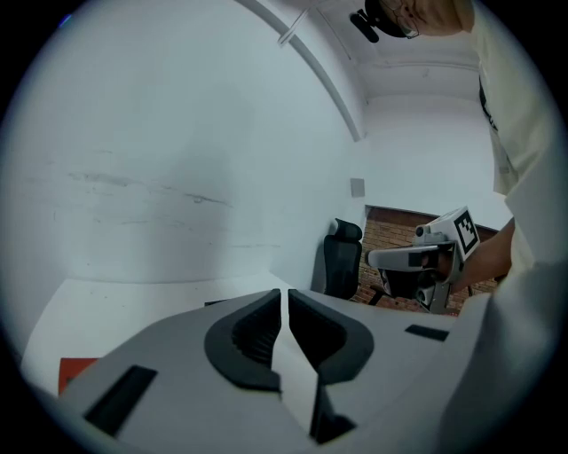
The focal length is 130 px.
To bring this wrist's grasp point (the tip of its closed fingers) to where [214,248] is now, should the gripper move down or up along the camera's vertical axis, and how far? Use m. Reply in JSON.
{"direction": "down", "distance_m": 0.030}

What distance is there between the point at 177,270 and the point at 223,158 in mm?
398

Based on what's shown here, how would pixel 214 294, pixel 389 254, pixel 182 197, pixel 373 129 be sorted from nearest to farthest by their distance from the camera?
pixel 389 254
pixel 182 197
pixel 214 294
pixel 373 129

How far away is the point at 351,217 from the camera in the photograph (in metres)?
1.44

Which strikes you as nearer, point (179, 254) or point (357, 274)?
point (179, 254)

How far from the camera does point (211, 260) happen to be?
0.43 metres

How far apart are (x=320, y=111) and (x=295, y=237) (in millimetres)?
888

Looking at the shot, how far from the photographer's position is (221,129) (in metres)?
0.37

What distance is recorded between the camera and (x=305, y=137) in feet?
2.23

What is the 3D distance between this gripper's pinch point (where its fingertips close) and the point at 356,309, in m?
0.06

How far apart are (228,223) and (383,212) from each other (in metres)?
1.68

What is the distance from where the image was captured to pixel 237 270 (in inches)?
20.34

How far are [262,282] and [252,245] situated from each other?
163 millimetres

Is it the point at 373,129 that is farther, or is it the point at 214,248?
the point at 373,129

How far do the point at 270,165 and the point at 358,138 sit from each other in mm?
1397

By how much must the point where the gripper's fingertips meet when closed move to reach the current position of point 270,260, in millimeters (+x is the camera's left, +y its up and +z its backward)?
(79, -122, -537)

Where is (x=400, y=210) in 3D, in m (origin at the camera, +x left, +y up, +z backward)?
(-1.263, 0.157, -1.186)

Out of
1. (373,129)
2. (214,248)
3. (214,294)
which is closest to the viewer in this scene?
(214,294)

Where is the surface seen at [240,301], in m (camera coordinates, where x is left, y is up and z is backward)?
(0.031, -0.054, -0.085)

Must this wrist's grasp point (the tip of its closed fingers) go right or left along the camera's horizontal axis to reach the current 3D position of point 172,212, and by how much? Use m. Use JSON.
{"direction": "left", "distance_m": 0.331}

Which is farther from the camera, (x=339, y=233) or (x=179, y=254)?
(x=339, y=233)

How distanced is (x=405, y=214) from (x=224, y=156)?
1.80 m

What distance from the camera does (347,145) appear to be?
1.16m

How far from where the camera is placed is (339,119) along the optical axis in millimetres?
972

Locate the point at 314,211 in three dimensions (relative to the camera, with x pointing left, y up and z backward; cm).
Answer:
(-19.9, 9.0, -87.0)

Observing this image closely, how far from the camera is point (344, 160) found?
114.1 cm

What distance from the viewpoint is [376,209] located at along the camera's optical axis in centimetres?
144.1
